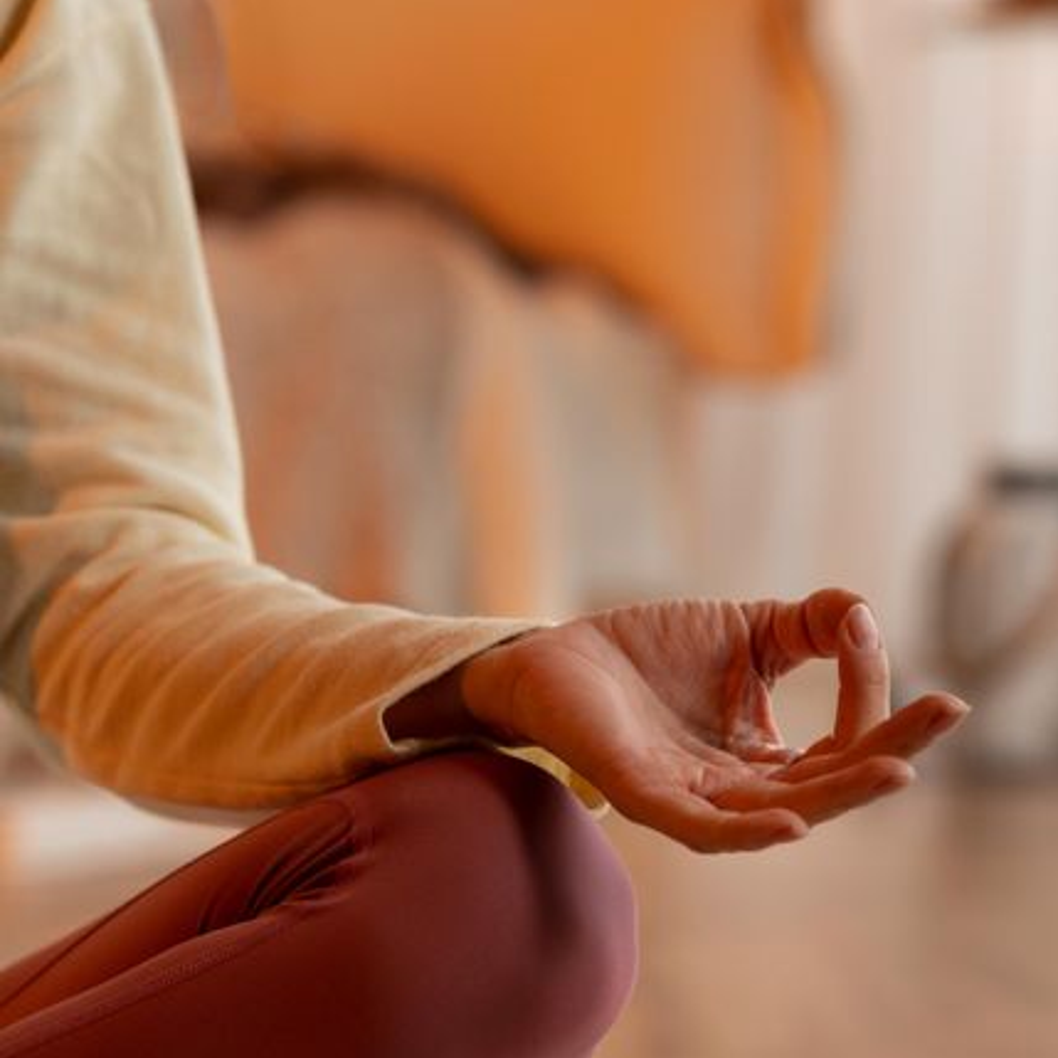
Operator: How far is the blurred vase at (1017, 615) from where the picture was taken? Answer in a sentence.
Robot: From the viewpoint of this photo, the blurred vase at (1017, 615) is 394.9 cm away.
